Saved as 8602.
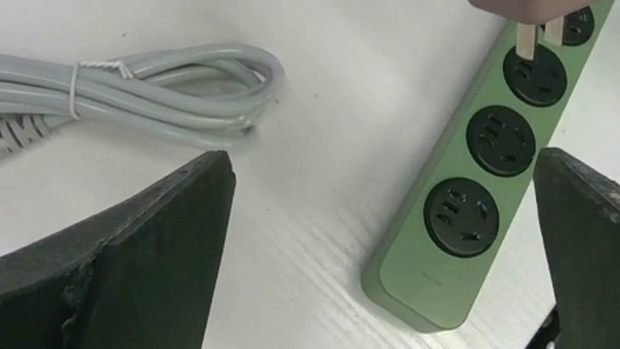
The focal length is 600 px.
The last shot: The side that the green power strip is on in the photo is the right.
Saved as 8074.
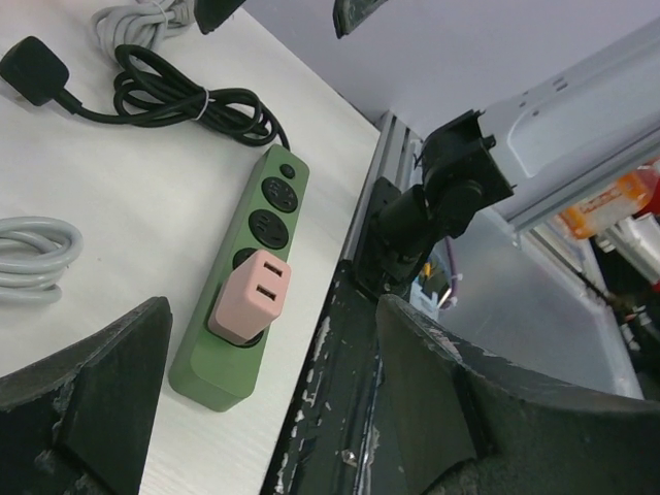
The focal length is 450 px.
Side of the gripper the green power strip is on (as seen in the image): left
